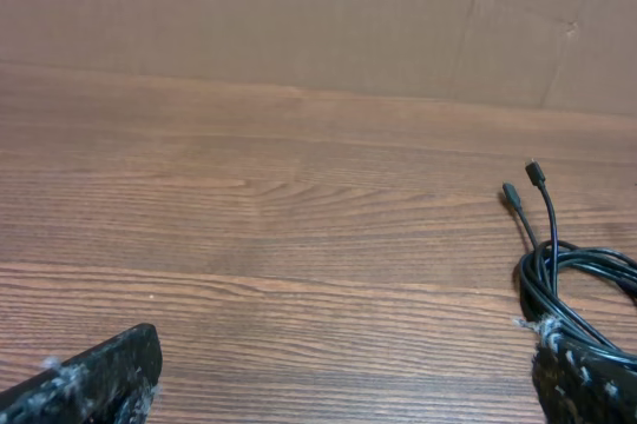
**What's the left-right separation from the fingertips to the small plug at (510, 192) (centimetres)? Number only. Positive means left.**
-15.3

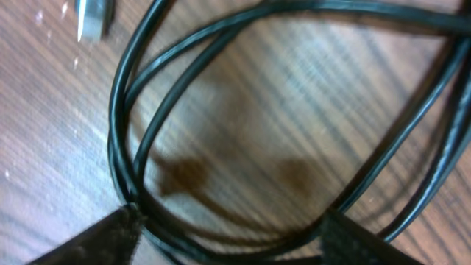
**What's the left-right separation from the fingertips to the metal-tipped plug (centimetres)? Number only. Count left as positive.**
5.5

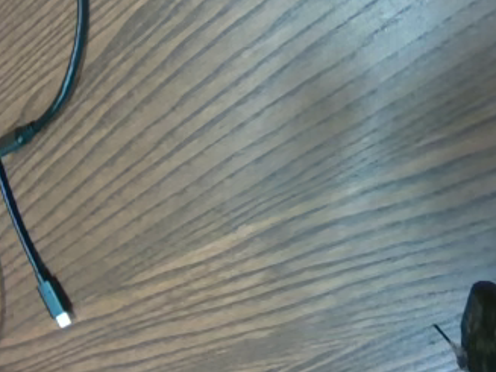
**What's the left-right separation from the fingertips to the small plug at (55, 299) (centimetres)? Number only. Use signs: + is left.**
10.7

